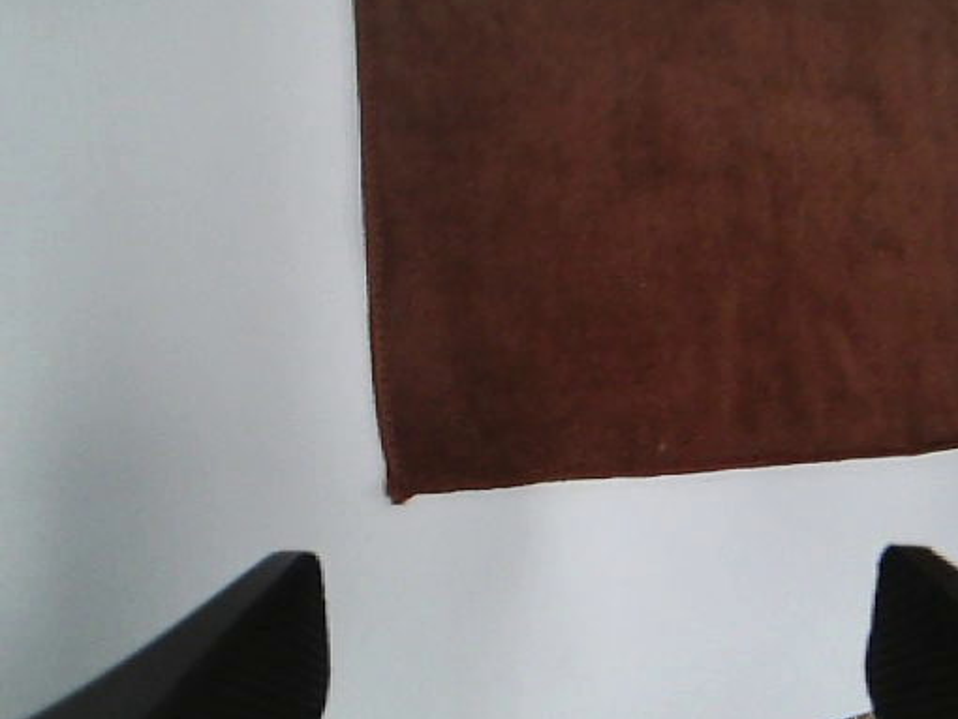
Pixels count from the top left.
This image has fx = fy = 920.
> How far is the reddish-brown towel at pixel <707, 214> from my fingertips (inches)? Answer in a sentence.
The distance separating the reddish-brown towel at pixel <707, 214> from the fingertips is 9 in.
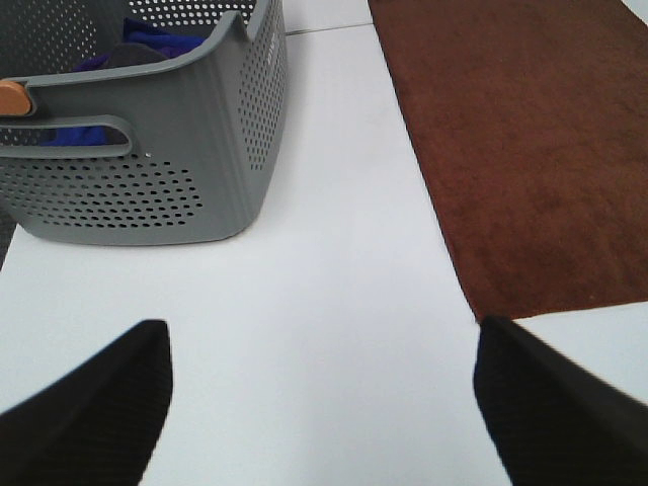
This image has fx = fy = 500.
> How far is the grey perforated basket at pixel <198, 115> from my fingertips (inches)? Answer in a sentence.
The distance separating the grey perforated basket at pixel <198, 115> from the fingertips is 11 in.
